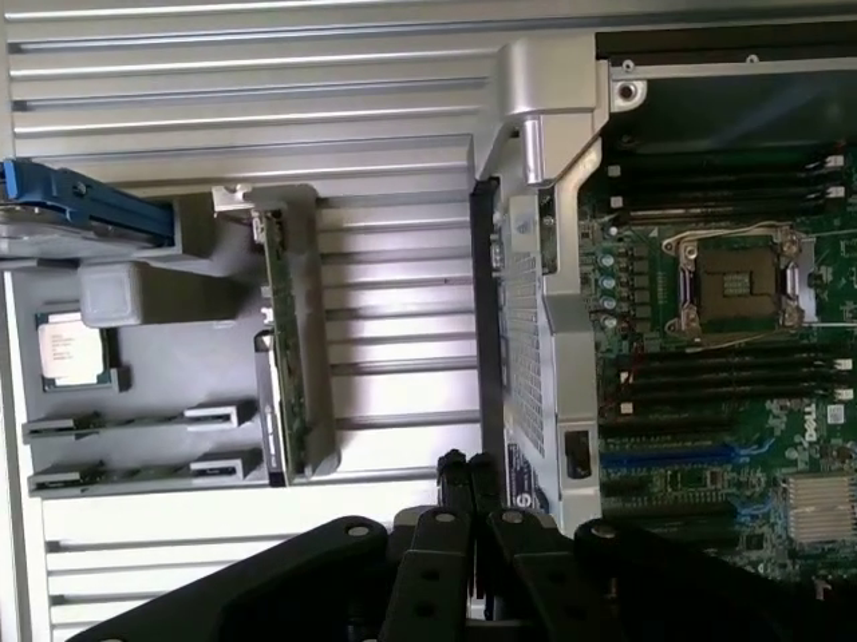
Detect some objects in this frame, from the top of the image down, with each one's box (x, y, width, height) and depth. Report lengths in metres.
- green expansion card: [580, 144, 277, 442]; 0.359 m
- green expansion card: [258, 211, 49, 272]; 0.300 m
- gray plastic block: [78, 262, 168, 66]; 0.229 m
- CPU processor: [35, 310, 94, 82]; 0.355 m
- silver heat sink: [786, 472, 71, 72]; 0.360 m

